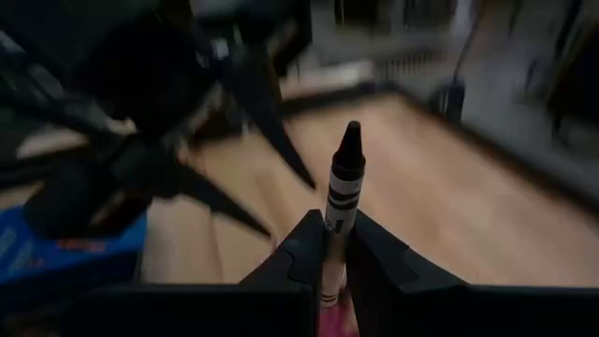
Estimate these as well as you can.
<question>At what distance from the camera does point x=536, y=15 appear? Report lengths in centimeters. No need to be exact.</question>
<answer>about 343 cm</answer>
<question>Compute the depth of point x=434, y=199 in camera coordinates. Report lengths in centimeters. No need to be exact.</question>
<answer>about 37 cm</answer>
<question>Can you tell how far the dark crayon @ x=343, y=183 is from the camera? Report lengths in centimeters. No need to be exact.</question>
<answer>about 7 cm</answer>
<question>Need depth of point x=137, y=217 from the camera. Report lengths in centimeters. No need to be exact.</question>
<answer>about 20 cm</answer>
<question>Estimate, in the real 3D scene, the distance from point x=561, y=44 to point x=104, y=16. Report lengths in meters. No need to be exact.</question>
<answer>about 3.58 m</answer>
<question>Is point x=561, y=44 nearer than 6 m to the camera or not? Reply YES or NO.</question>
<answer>YES</answer>
